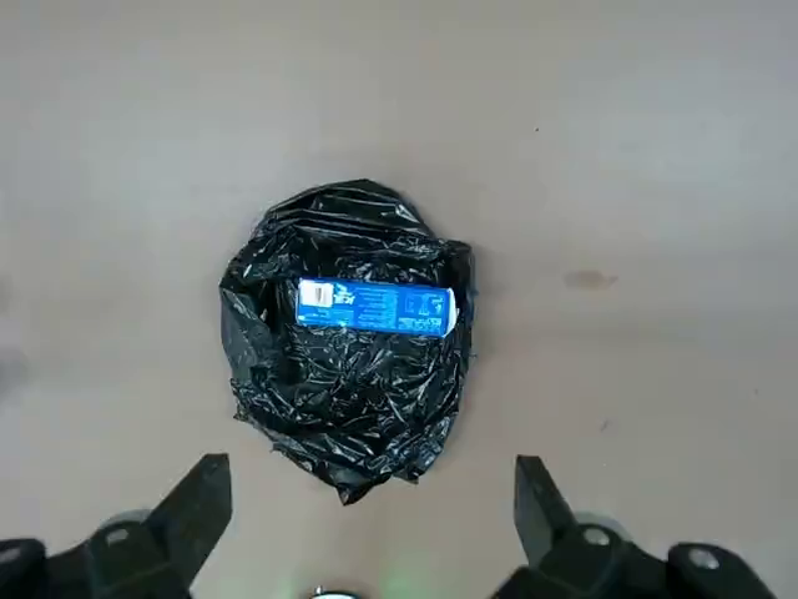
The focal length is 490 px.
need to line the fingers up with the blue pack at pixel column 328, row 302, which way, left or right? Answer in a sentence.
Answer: To center on the blue pack at pixel column 328, row 302, the arm must translate left.
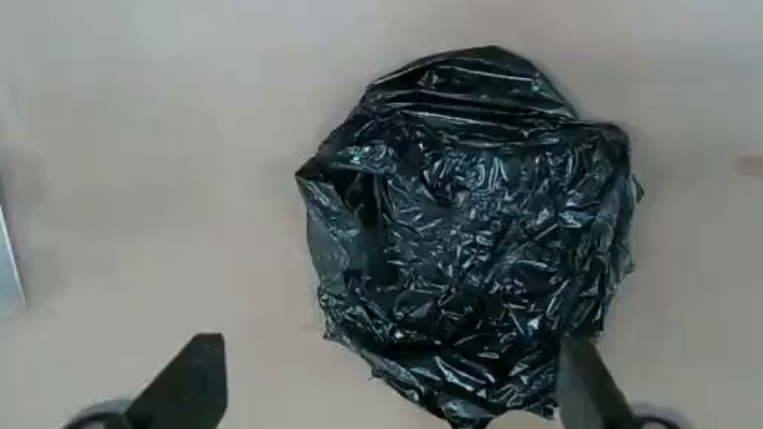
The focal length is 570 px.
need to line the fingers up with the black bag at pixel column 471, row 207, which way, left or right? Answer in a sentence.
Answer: To center on the black bag at pixel column 471, row 207, the arm must translate right.
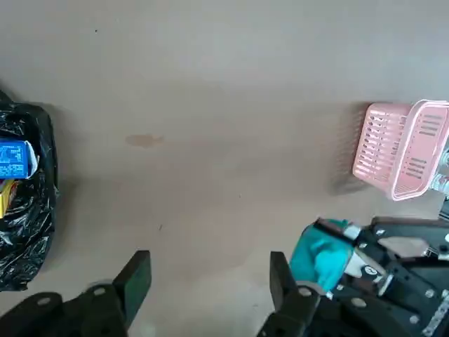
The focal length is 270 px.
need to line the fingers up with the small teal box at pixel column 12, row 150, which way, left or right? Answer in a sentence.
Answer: To center on the small teal box at pixel column 12, row 150, the arm must translate left.
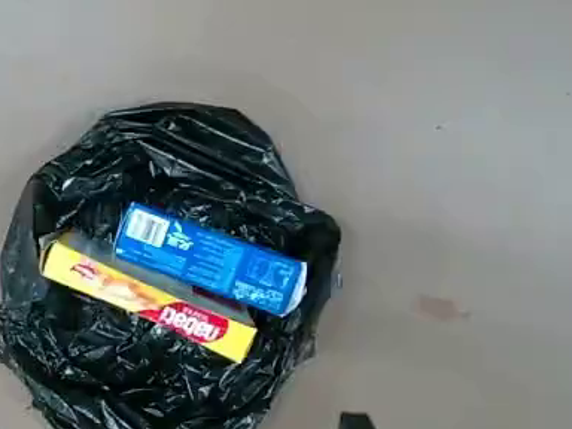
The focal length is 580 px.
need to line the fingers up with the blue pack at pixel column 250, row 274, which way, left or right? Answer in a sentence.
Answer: To center on the blue pack at pixel column 250, row 274, the arm must translate right.
